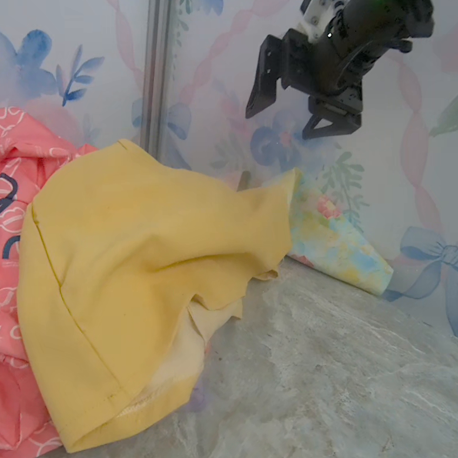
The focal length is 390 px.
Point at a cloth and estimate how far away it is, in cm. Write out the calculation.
Position in the image: (146, 246)
Opposite edges: (114, 440), (170, 168)
Span in the image = √((170 − 114)² + (440 − 168)²) = 278 px
True span ≈ 28.8 cm
Distance from the camera = focal length × true span ÷ span in the image = 390 × 28.8 ÷ 278 = 40.4 cm
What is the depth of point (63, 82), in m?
0.61
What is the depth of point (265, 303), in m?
0.54
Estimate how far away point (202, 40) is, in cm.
67.9
